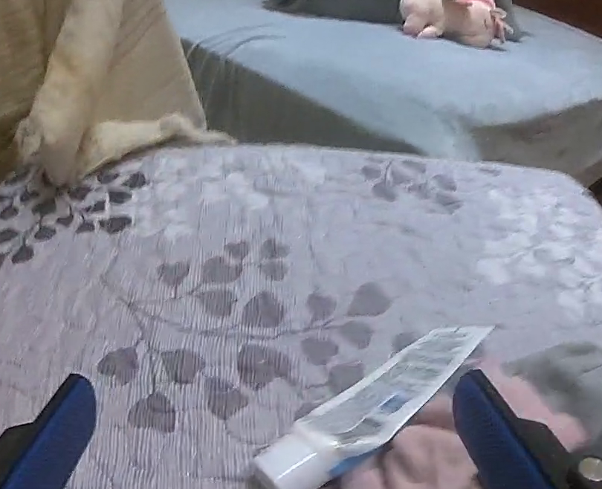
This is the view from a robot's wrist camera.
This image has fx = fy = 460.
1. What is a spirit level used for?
It is used to check whether a surface is perfectly horizontal or vertical.
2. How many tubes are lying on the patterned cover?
One tube
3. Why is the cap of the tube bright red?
It isn't red; the cap is white.
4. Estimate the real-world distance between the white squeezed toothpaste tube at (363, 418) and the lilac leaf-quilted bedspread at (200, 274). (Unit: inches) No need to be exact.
6 inches
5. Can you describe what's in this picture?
A white tube lies beside some pink and grey fabric on a pale cover with a leaf pattern, between two blue-and-black gripper fingers, with a plush toy on a bluish-grey surface behind.
